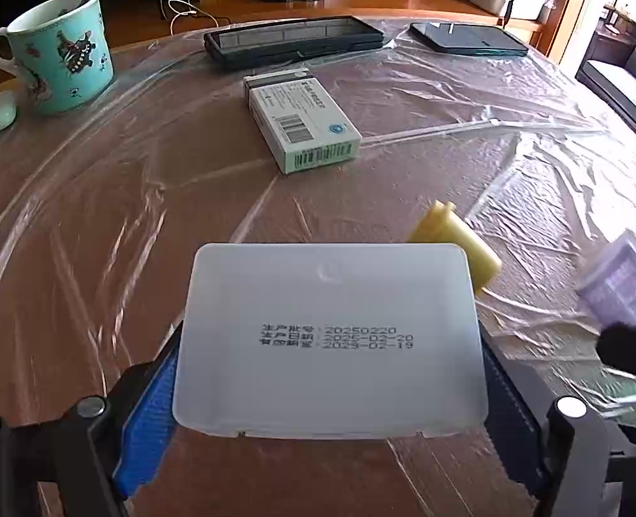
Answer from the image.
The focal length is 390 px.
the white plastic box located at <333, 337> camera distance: 97 millimetres.
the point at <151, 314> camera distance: 167 millimetres.
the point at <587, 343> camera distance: 170 millimetres.
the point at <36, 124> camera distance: 242 millimetres.
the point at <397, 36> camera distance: 351 millimetres.
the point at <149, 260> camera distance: 183 millimetres.
